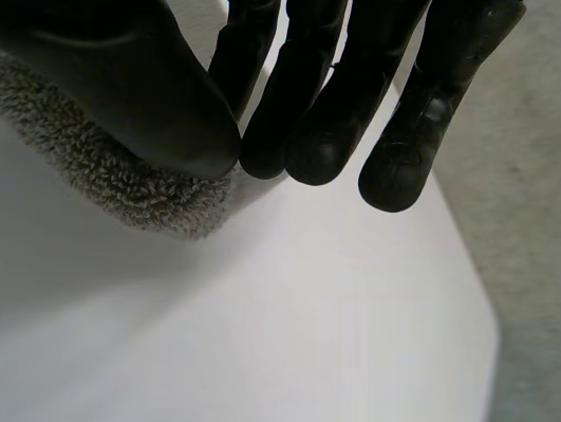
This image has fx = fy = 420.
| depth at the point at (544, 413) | 27.2 inches |
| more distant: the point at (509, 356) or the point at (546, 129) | The point at (509, 356) |
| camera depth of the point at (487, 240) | 26.2 inches |
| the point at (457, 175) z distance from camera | 26.0 inches |
